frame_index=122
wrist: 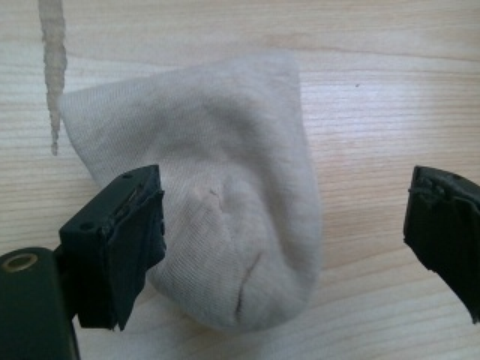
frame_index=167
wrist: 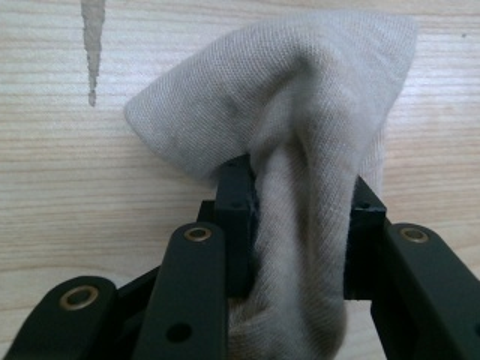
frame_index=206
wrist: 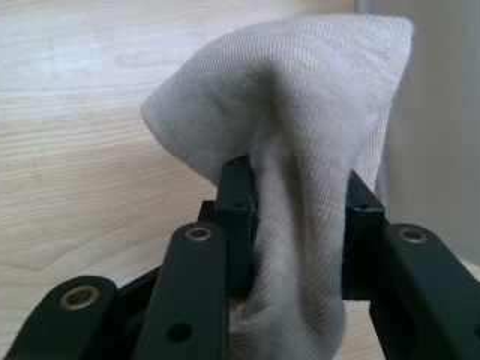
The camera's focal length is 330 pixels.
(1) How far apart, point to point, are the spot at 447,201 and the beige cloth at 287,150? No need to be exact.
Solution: approximately 12 cm
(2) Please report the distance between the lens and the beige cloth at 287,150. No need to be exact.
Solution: approximately 9 cm
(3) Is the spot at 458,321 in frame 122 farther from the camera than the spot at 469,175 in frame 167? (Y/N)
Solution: Y
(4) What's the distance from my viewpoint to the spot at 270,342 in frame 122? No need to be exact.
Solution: approximately 14 cm
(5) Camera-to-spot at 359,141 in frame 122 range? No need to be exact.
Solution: approximately 15 cm
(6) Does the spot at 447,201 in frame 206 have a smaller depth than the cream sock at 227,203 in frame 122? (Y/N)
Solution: N
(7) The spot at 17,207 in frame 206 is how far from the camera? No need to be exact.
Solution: approximately 19 cm
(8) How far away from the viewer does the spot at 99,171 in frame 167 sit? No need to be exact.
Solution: approximately 11 cm
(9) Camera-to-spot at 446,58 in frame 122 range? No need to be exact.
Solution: approximately 15 cm
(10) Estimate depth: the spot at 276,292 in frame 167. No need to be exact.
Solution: approximately 8 cm
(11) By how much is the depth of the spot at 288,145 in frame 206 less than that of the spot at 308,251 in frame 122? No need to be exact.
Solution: 5 cm
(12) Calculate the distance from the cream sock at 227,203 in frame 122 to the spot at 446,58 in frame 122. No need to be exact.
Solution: approximately 13 cm
